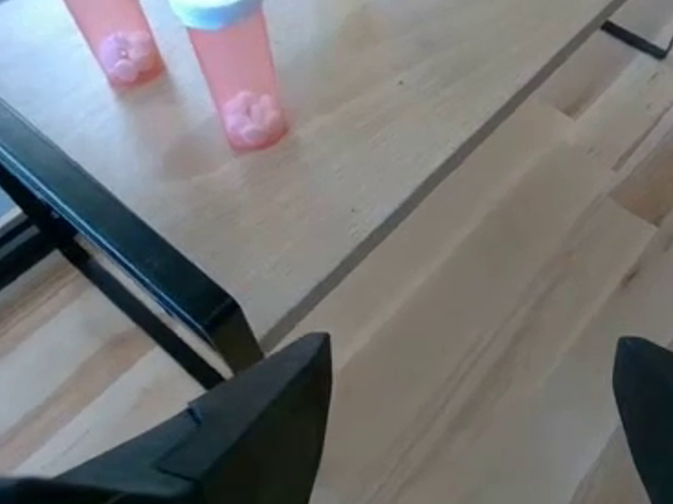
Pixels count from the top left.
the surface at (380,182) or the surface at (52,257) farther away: the surface at (52,257)
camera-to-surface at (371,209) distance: 20.3 centimeters
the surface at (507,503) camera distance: 29.5 centimeters
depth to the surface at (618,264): 34.7 centimeters
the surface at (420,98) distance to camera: 22.8 centimeters
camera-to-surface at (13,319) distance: 36.6 centimeters
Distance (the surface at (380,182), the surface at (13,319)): 25.8 centimeters
